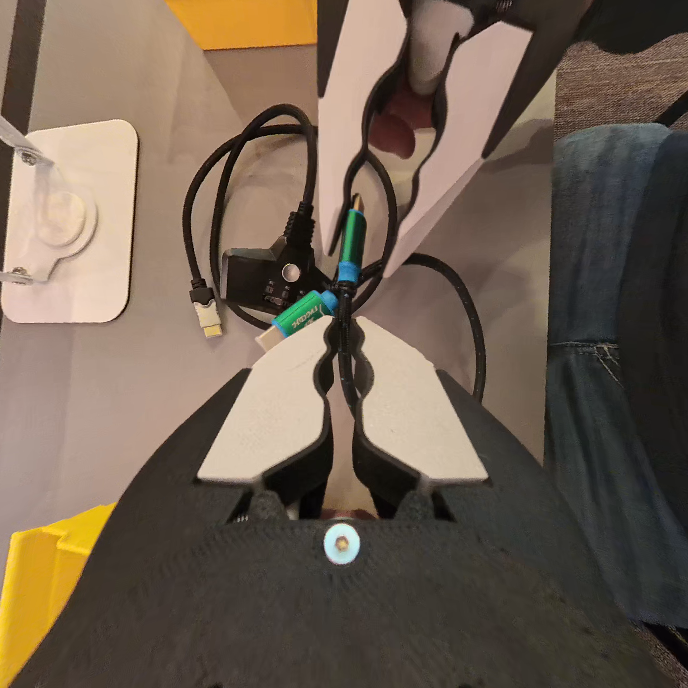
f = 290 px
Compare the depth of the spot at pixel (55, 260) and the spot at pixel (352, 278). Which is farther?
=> The spot at pixel (55, 260).
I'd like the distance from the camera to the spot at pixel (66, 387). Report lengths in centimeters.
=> Approx. 31.6 cm.
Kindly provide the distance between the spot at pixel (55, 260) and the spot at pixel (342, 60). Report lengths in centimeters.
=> Approx. 37.9 cm.
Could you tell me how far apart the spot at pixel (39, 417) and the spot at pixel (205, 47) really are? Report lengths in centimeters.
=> Approx. 44.0 cm.
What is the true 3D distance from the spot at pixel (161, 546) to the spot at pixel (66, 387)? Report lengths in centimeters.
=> Approx. 37.8 cm.
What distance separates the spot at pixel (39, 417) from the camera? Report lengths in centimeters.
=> Approx. 31.9 cm.
